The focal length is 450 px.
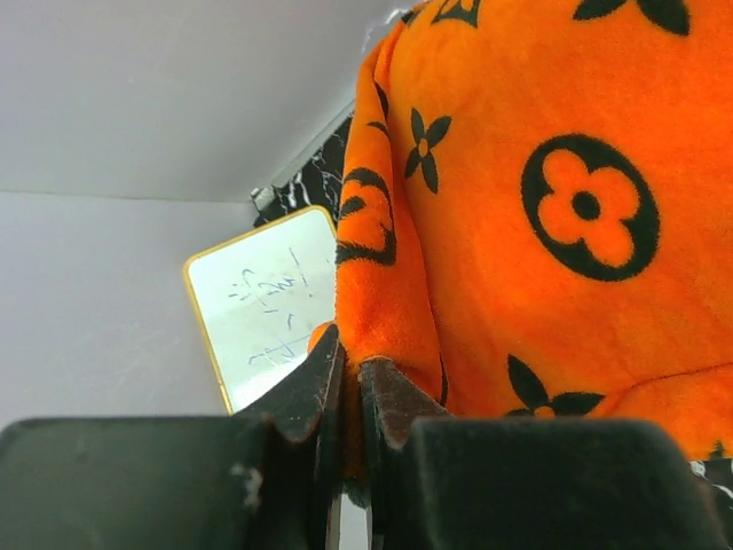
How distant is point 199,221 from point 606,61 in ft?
1.89

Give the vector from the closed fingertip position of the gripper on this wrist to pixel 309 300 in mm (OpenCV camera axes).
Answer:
(-60, 10, 425)

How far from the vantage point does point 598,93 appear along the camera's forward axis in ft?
0.62

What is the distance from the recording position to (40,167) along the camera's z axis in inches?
18.66

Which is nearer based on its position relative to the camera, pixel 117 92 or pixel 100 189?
pixel 117 92

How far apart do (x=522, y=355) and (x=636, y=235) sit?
7.3 cm

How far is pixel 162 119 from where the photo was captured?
0.50 metres

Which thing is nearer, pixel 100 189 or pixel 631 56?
pixel 631 56

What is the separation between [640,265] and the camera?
0.19 meters

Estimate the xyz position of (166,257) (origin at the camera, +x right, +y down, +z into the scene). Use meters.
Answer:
(-0.253, -0.027, 0.592)

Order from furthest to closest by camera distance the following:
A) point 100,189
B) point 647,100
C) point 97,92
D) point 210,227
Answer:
point 210,227
point 100,189
point 97,92
point 647,100

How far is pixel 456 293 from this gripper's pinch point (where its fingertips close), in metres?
0.09

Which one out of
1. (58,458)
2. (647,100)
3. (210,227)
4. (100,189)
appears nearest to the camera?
(58,458)

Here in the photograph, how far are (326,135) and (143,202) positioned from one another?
0.26m

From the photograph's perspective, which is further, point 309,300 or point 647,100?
point 309,300

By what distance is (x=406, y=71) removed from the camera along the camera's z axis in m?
0.24

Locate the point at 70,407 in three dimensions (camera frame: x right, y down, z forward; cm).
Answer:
(-28.8, 12.9, 44.4)

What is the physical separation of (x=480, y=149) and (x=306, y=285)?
1.280 feet

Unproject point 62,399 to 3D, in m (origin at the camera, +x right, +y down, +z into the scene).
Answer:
(-0.294, 0.121, 0.442)

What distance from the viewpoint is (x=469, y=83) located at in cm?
21.7

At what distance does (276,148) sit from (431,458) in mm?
647

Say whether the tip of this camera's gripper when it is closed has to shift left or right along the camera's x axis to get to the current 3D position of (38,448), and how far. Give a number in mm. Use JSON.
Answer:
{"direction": "left", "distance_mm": 21}

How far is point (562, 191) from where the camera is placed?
201mm

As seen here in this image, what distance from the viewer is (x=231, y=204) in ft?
2.34

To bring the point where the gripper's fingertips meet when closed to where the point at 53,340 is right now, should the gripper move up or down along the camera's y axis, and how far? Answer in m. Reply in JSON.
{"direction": "down", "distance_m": 0.046}

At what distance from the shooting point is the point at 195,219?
0.65m

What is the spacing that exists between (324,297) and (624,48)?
0.43 metres
